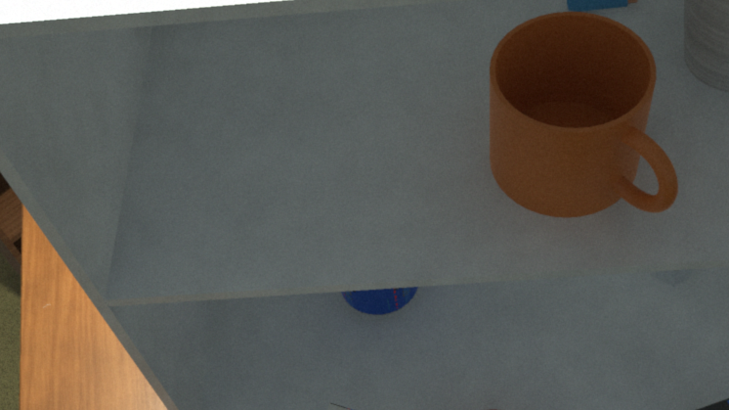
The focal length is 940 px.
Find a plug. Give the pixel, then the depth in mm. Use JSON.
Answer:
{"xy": [601, 1], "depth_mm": 630}

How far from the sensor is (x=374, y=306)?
2.428 feet

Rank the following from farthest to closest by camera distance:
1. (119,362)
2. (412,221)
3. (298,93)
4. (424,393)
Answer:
(119,362) > (424,393) > (298,93) > (412,221)

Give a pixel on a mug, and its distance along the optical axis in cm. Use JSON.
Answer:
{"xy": [575, 92], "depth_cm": 57.5}

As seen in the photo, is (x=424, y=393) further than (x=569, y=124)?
Yes

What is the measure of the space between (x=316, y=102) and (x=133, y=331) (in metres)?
0.185

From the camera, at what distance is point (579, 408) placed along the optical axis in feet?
2.267

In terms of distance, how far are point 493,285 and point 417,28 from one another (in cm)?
23.1

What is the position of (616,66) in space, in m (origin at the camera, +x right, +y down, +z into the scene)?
(0.145, -0.080, 0.539)

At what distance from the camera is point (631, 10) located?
2.064 ft

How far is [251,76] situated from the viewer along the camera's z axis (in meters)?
0.632

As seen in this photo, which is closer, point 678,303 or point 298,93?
point 298,93

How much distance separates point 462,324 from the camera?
2.436 feet

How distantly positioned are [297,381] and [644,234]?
31.7 cm

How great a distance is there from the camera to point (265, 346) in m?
0.751

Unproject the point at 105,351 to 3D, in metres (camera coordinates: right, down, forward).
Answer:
(-0.212, 0.120, 0.774)

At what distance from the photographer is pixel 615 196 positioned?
53.4 centimetres

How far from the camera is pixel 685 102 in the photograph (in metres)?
0.578

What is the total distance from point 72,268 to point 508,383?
34.7cm
